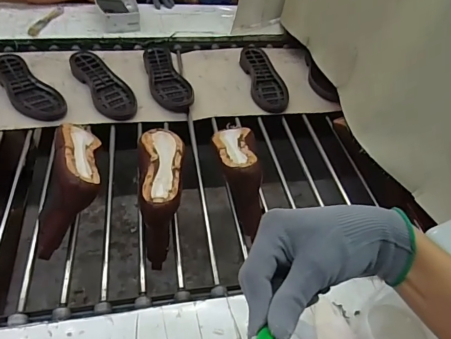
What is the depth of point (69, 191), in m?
0.630
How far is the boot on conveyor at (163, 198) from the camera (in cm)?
73.3
